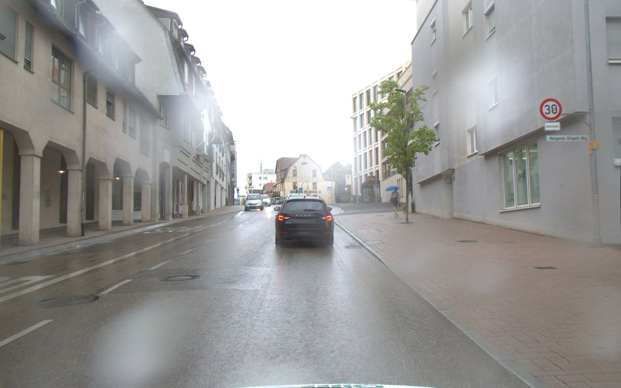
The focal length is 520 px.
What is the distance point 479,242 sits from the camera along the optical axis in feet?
49.9

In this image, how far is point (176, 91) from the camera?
1264 inches

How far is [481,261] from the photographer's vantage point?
38.4ft

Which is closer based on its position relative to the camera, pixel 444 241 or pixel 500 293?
pixel 500 293

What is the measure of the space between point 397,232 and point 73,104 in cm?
1338

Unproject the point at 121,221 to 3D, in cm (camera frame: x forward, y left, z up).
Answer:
(3172, 1181, -176)

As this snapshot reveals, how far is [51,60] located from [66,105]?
1.77 meters

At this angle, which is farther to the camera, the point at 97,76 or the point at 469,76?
the point at 469,76

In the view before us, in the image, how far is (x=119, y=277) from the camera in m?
10.4

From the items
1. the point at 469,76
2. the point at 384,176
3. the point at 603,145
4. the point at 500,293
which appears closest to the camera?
the point at 500,293

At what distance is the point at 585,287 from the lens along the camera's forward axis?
27.1ft

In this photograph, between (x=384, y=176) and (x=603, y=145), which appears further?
(x=384, y=176)

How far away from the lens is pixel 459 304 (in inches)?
294

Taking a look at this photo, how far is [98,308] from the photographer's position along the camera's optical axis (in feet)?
24.4

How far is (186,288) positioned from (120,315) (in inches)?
75.8

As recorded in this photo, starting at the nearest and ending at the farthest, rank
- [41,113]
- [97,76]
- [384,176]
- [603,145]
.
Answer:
[603,145]
[41,113]
[97,76]
[384,176]

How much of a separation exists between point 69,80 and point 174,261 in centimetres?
1126

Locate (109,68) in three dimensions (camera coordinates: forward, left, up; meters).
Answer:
(24.03, 9.47, 5.39)

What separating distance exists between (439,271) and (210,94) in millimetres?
45664

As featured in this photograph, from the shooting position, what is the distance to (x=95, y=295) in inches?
337

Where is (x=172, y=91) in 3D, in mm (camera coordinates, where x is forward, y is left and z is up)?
(32183, 8813, 5815)

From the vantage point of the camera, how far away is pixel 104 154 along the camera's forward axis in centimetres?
2341

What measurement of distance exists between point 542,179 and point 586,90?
3.58 meters
